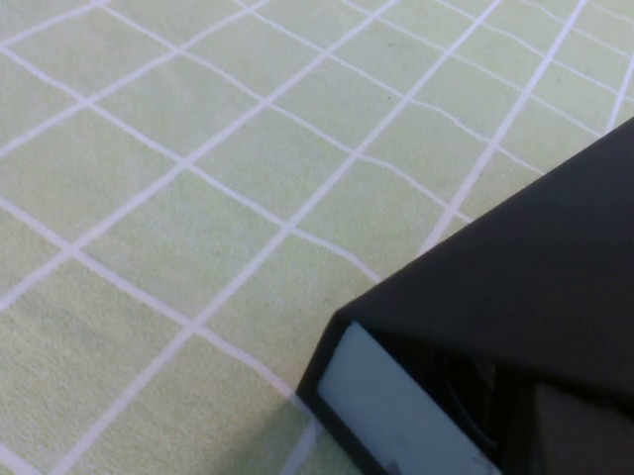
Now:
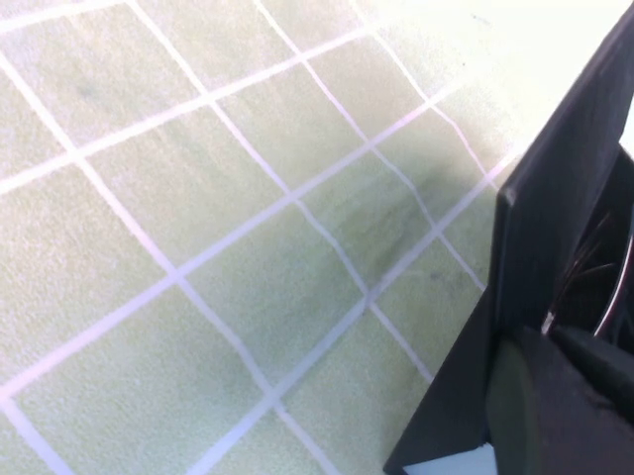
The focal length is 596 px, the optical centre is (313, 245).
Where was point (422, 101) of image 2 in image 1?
[345, 155]
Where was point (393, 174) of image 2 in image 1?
[325, 251]
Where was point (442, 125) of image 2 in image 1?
[376, 172]
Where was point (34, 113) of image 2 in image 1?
out of view
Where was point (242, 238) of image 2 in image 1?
[132, 404]
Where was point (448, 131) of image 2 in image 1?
[385, 176]
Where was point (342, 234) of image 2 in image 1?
[268, 347]
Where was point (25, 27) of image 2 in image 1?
out of view
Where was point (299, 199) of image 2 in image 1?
[204, 325]
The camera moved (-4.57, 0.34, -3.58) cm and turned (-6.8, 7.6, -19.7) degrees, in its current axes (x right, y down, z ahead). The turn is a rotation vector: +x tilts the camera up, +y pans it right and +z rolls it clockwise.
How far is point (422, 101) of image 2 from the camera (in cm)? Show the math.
Same point in image 1: (345, 155)
Lens distortion: small
Corrected for the turn = (345, 155) rotated by (6.8, -7.6, 19.7) degrees = (309, 85)
Disparity in x = 309 − 422 = -113 px
Pixels from centre = 309 − 313 = -4 px
Depth = (focal length × move right − pixels from centre × move ahead) / disparity = (596 × (-4.57) − (-4) × (-3.58)) / (-113) = (-2723.72 − 14.32) / (-113) = -2738.04 / (-113) = 24.2 cm
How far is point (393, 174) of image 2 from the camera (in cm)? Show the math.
Same point in image 1: (325, 251)
Lens distortion: small
Corrected for the turn = (325, 251) rotated by (6.8, -7.6, 19.7) degrees = (256, 171)
Disparity in x = 256 − 393 = -137 px
Pixels from centre = 256 − 313 = -57 px
Depth = (focal length × move right − pixels from centre × move ahead) / disparity = (596 × (-4.57) − (-57) × (-3.58)) / (-137) = (-2723.72 − 204.06) / (-137) = -2927.78 / (-137) = 21.4 cm
